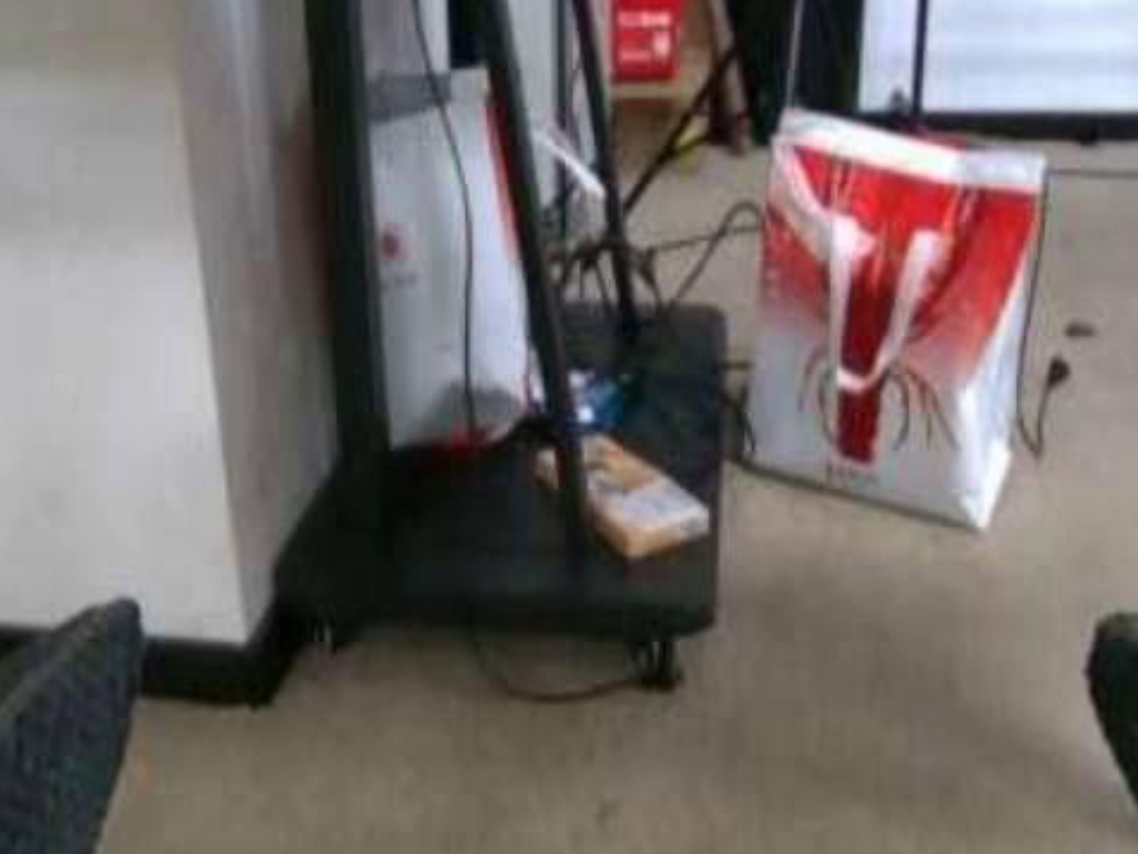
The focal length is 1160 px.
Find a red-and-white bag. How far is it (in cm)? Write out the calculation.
Location: (893, 234)
Edge pixels: (761, 305), (1022, 336)
Apparent span = √((1022 − 761)² + (336 − 305)²) = 263 px
Actual span ≈ 26.9 cm
Depth = focal length × actual span / apparent span = 1160 × 26.9 / 263 = 118.6 cm
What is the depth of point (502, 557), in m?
1.067
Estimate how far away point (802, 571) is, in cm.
118.7
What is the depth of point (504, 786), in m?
0.944
